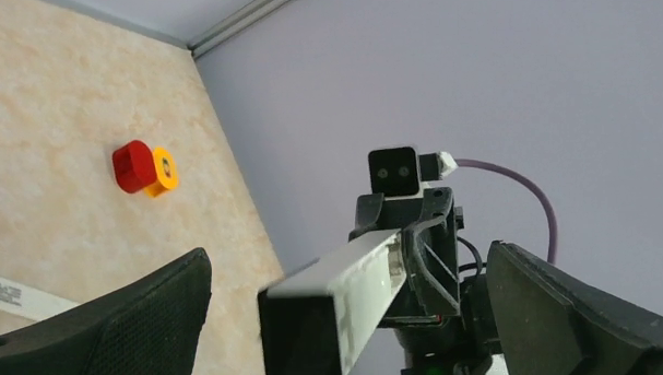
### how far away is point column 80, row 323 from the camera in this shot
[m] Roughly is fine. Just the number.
0.09

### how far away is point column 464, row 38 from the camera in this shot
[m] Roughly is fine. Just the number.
0.81

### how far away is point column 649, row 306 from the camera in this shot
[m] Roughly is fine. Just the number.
0.74

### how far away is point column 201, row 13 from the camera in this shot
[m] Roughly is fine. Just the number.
0.88

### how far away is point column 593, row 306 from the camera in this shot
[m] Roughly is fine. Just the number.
0.09

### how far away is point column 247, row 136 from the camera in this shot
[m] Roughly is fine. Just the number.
0.96

